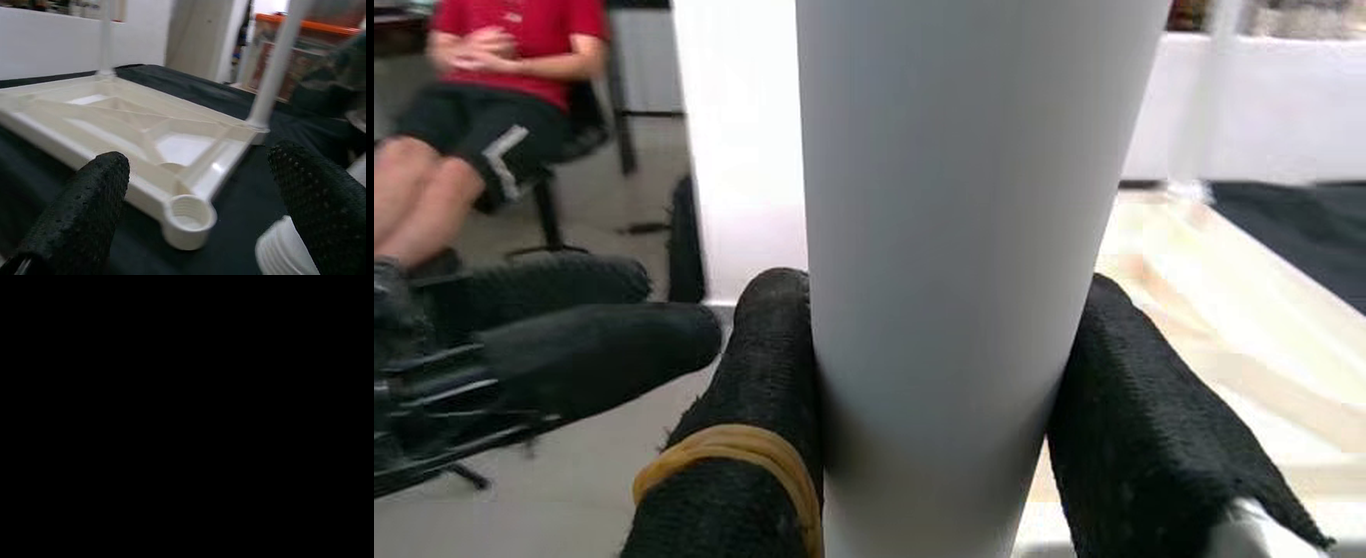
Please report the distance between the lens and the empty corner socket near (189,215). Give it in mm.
254
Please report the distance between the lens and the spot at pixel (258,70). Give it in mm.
912
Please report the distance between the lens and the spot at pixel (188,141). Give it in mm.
434
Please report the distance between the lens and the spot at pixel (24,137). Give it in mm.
348
